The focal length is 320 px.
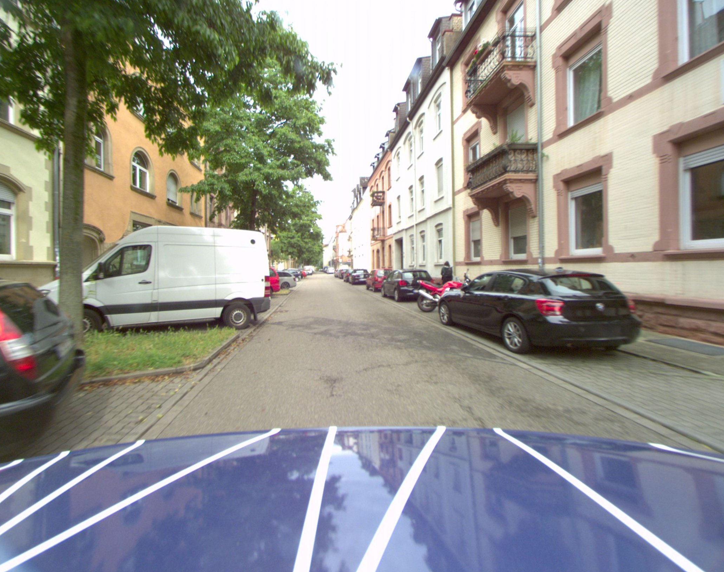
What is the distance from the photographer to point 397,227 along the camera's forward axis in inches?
1041

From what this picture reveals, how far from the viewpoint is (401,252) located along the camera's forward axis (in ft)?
89.2

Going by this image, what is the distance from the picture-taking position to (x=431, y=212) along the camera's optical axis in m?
18.5

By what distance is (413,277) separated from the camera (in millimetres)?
14954

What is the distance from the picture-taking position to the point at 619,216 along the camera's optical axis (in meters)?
7.41

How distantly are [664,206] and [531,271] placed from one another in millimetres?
4016

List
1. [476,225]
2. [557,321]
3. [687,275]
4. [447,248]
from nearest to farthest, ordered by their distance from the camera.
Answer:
1. [557,321]
2. [687,275]
3. [476,225]
4. [447,248]

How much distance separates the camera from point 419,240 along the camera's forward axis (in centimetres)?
2114

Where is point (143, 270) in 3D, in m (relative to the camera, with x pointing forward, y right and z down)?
(6.75, -4.92, -0.34)

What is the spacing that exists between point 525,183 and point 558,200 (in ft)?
3.48

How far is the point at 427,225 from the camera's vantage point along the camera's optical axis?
1922 cm

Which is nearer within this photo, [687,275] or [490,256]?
[687,275]

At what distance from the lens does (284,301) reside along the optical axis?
16.5 meters

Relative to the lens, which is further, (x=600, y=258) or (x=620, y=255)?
(x=600, y=258)

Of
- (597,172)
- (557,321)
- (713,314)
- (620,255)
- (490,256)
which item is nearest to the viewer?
(557,321)

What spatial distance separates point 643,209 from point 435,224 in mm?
11277

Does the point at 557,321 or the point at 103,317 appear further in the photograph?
the point at 103,317

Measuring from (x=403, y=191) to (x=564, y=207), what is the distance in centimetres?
1575

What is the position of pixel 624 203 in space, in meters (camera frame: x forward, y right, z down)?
(7.28, 5.52, -1.77)

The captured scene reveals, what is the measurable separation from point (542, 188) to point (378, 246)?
25761mm

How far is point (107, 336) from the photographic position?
637 centimetres

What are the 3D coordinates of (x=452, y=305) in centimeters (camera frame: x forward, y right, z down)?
(777, 206, 44)

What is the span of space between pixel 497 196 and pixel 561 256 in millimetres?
3108
